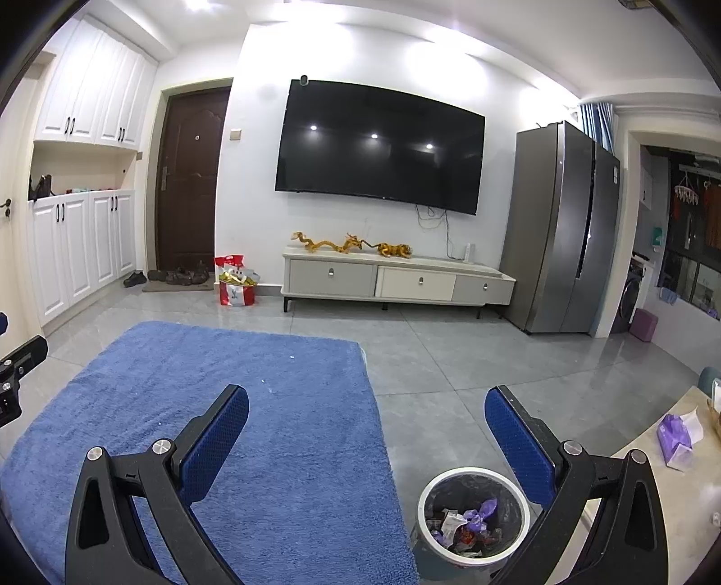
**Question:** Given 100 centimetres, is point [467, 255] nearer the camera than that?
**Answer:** No.

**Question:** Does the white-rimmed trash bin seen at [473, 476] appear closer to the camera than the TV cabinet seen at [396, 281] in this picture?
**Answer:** Yes.

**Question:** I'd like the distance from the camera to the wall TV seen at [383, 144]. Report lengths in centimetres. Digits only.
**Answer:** 175.9

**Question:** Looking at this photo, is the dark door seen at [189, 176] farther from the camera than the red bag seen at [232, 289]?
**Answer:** Yes.

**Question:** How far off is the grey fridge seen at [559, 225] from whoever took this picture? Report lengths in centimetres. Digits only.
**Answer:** 162.3

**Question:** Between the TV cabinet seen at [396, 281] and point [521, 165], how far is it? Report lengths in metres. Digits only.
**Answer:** 1.551

